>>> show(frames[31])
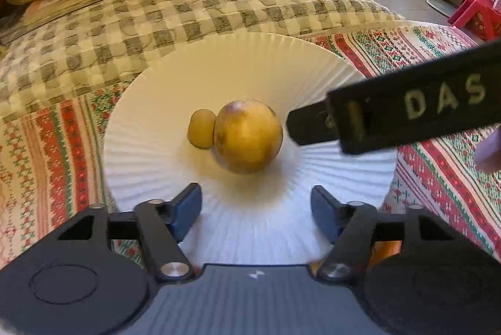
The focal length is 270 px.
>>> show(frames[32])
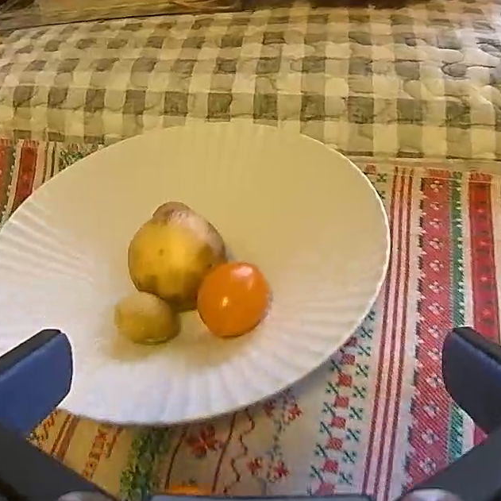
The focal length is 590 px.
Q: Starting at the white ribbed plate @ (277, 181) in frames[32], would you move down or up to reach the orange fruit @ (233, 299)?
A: down
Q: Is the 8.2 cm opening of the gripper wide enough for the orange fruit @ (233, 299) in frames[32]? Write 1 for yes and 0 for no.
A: 1
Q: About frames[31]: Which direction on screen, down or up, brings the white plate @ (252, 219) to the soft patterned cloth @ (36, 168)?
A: up
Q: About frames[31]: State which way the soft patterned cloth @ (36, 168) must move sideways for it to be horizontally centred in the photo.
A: right
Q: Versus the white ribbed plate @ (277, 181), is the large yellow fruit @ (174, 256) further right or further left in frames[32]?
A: left
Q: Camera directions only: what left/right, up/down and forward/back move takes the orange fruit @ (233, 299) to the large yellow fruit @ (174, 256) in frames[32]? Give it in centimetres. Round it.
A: 3 left, 2 up, 2 forward
